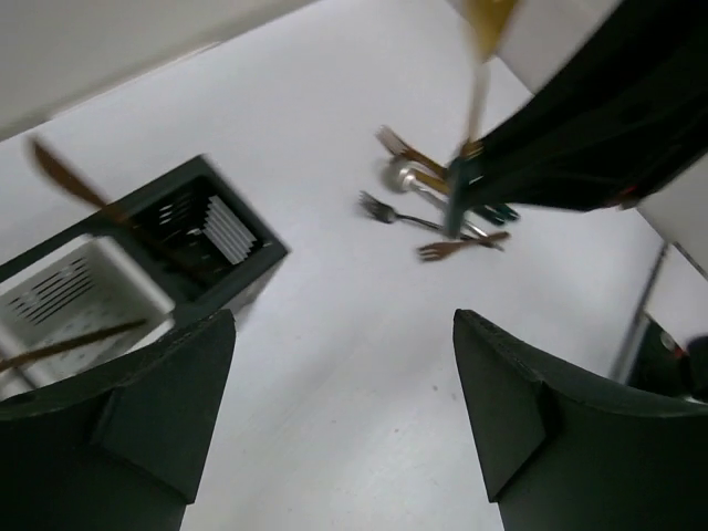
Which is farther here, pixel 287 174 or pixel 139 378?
pixel 287 174

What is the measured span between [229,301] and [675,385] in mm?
637

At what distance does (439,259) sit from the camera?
56.9 cm

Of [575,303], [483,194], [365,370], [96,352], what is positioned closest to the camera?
[483,194]

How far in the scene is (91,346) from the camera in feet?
1.18

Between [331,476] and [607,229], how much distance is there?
614 millimetres

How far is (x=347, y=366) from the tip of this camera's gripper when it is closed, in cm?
33.3

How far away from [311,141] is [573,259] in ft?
1.46

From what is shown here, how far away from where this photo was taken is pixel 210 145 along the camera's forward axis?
493mm

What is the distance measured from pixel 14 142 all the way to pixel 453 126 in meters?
0.55

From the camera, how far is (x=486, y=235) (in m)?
0.61

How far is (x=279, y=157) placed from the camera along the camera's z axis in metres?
0.53

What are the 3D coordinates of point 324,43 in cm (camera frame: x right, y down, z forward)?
(-4.7, -32.8, 62.0)

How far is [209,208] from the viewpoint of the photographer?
36.5 centimetres

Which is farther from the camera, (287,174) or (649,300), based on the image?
(649,300)

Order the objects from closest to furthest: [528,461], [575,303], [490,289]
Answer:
[528,461]
[490,289]
[575,303]

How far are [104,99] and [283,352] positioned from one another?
333 millimetres

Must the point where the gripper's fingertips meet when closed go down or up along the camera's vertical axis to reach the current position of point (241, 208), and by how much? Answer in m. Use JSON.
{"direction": "up", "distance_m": 0.066}

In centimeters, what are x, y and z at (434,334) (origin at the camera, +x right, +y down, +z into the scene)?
(9.4, 7.7, 52.9)

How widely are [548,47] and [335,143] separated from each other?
0.45 m

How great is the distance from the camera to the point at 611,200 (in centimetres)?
22.0

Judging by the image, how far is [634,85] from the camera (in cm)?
17.5

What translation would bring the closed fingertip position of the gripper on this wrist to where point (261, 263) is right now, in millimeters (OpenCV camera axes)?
(-68, -22, 183)

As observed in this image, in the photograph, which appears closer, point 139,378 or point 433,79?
point 139,378

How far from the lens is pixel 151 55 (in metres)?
0.48

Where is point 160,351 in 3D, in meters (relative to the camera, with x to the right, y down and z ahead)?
(-0.047, 0.019, 0.103)

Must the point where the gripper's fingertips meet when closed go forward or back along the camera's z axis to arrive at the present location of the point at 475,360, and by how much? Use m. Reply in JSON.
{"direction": "back", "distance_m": 0.029}
